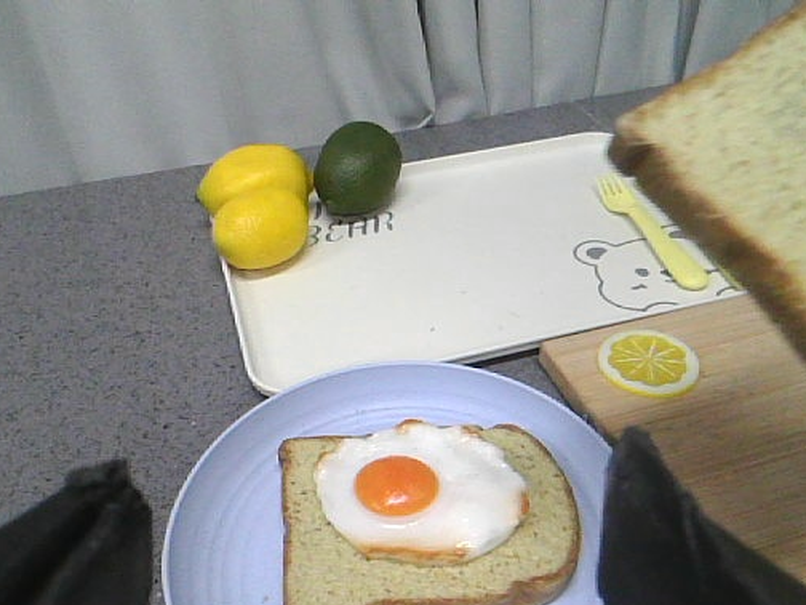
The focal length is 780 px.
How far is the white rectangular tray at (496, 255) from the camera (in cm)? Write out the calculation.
Physical size ≈ 31.3 cm
Opposite edges: (232, 307), (627, 222)
Apparent size = sqrt((627 - 232)^2 + (307 - 222)^2) = 404 px
Distance from the camera = focal length * physical size / apparent size = 780 * 31.3 / 404 = 60.4 cm
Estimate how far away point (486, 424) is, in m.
0.437
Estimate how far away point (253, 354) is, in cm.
50.3
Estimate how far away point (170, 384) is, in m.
0.496
